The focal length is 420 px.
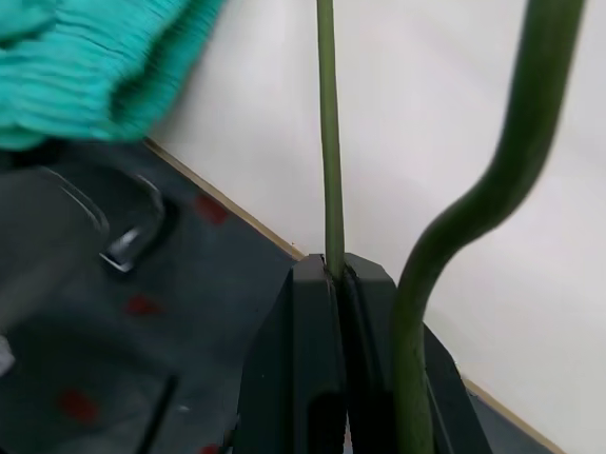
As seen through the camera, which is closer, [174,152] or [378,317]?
[378,317]

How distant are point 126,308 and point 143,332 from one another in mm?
60

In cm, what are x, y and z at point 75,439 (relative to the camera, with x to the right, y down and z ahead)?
(-46.8, 43.8, 83.4)

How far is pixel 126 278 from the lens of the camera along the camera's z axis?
814mm

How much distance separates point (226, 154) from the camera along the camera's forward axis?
0.164 m

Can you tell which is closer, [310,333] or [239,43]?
[310,333]

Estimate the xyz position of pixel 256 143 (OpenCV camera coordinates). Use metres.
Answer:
(-0.018, -0.032, 0.162)

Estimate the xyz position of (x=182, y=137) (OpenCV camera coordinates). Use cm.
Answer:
(-4.7, -3.5, 16.3)

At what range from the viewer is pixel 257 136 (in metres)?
0.161

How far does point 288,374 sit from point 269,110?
118 mm

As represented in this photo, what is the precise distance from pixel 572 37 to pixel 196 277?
0.836m

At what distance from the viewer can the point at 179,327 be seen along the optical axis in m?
0.836

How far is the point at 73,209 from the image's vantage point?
0.268 meters

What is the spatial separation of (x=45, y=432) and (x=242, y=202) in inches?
36.76

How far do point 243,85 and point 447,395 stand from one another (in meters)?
0.129

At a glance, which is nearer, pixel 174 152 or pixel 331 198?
pixel 331 198

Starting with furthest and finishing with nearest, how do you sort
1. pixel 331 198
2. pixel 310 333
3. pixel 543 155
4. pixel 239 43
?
pixel 239 43 > pixel 331 198 > pixel 310 333 > pixel 543 155

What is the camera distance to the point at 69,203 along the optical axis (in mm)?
267

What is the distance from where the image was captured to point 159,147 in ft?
0.540

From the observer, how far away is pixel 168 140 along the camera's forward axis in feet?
0.537

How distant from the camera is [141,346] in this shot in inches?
32.67

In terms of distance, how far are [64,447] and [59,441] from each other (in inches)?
0.61

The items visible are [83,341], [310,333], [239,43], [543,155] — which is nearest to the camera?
[543,155]
